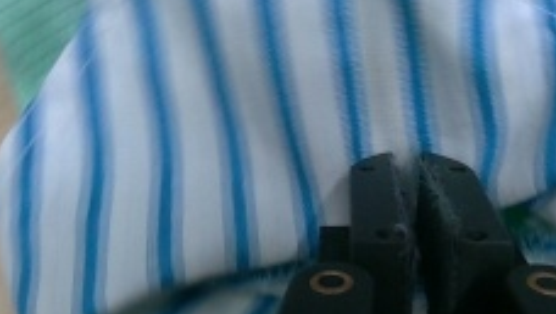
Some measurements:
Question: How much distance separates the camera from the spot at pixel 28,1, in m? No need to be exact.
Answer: 0.13

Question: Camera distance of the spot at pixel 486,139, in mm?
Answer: 85

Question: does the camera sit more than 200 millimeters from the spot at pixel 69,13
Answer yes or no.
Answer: No.

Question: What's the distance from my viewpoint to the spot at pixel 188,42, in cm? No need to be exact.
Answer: 9

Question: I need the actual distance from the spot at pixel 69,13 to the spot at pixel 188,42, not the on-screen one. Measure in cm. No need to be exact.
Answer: 4

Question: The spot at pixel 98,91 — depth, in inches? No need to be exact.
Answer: 4

